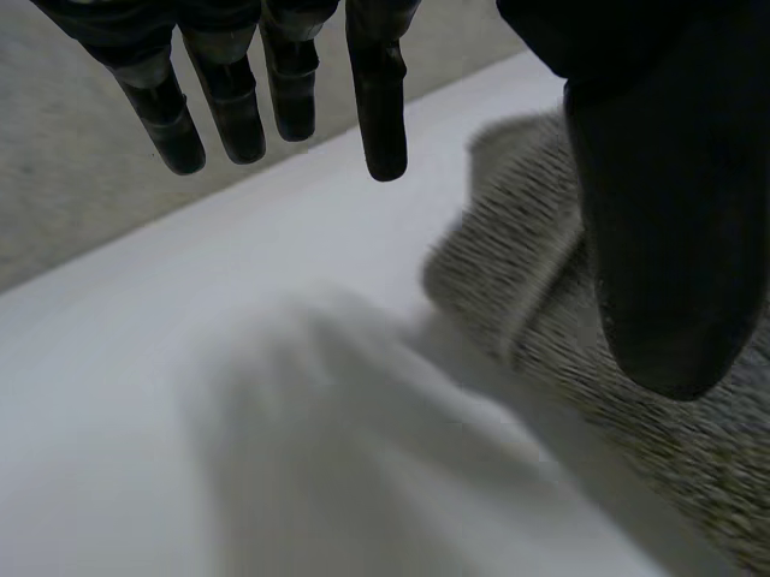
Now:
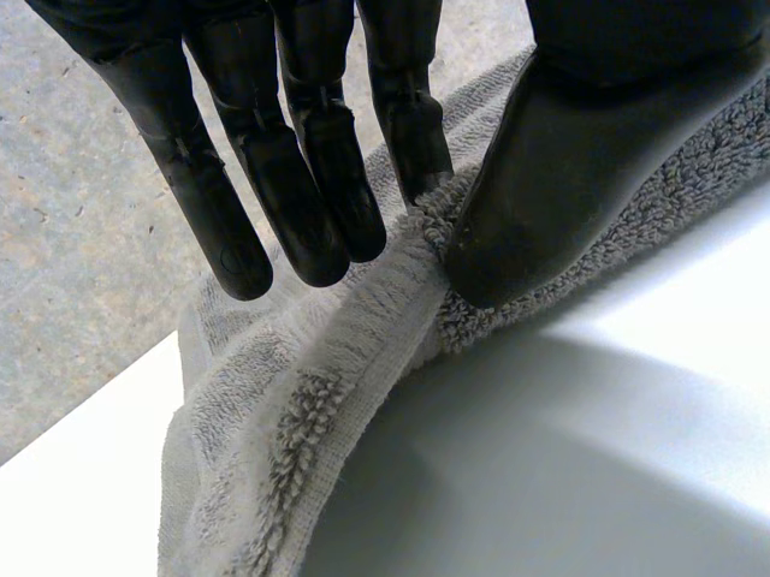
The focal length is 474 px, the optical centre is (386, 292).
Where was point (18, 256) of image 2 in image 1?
out of view
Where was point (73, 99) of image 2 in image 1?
out of view
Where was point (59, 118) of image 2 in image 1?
out of view
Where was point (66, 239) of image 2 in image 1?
out of view
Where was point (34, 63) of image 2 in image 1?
out of view
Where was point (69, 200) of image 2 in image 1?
out of view
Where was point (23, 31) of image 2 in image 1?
out of view
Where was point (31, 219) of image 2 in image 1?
out of view
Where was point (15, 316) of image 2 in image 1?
out of view
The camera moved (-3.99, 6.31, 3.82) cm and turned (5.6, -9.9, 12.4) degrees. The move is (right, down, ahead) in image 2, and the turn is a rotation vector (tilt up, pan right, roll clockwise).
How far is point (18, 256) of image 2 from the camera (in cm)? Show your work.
Same point in image 1: out of view, so can't triangulate
Depth by eye ≈ 44.6 cm
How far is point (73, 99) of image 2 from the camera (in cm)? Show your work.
Same point in image 1: out of view, so can't triangulate
Depth by eye ≈ 45.4 cm
